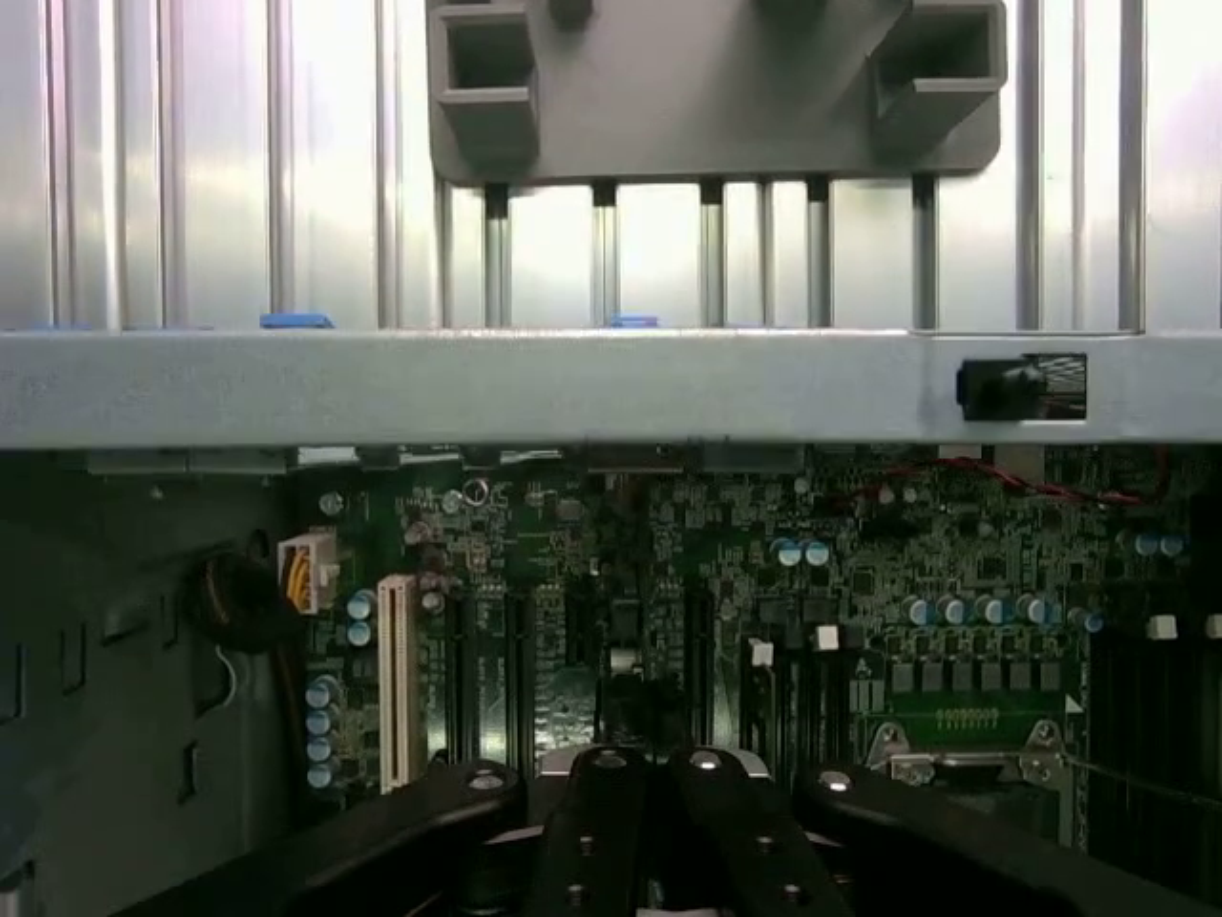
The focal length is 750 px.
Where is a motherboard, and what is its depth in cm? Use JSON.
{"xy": [892, 610], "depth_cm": 26.1}
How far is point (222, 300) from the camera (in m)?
0.271
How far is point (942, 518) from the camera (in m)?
0.261
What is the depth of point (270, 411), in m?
0.107
